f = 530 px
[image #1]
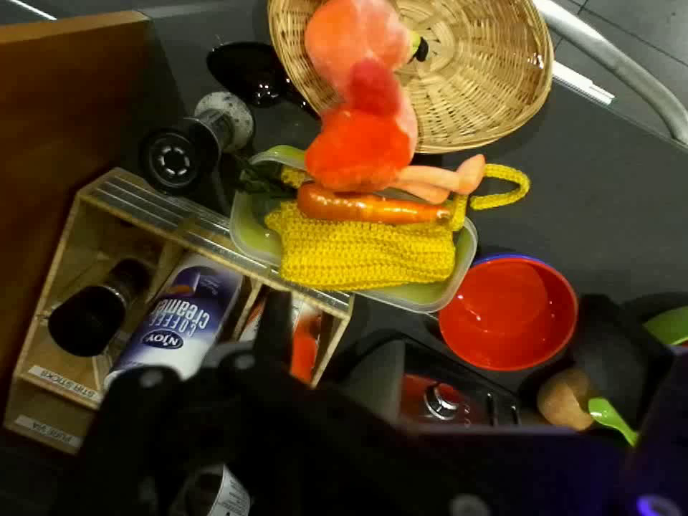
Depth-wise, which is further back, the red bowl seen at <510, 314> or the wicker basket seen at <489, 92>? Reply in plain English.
The red bowl is further away.

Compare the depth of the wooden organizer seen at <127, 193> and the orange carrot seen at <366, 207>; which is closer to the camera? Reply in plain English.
The closer one is the orange carrot.

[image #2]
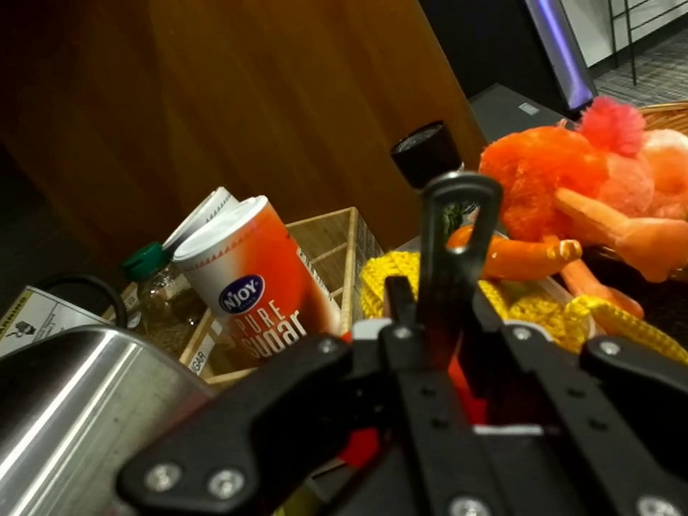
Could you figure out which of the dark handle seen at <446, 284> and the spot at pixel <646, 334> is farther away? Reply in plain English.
The spot at pixel <646, 334> is further away.

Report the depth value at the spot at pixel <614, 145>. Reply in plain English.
34.1 cm or so.

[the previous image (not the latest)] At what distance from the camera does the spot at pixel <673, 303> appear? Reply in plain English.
About 57.7 cm from the camera.

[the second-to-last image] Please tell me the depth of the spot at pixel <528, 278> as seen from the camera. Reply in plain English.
It's 57.1 cm away.

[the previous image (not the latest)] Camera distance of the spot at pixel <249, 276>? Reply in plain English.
Looks like 52.2 cm.

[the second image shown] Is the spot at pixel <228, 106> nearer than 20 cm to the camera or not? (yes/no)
No

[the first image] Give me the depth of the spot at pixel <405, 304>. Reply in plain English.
Approximately 55.5 cm.

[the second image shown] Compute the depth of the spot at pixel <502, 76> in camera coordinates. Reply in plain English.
Estimated at 109.9 cm.

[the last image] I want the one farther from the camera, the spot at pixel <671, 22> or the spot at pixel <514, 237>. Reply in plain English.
The spot at pixel <671, 22> is further.

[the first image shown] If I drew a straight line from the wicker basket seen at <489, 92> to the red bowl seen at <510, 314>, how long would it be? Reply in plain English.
Best guess: 25.7 cm.

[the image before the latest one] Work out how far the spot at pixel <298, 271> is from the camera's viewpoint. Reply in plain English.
Depth: 49.6 cm.

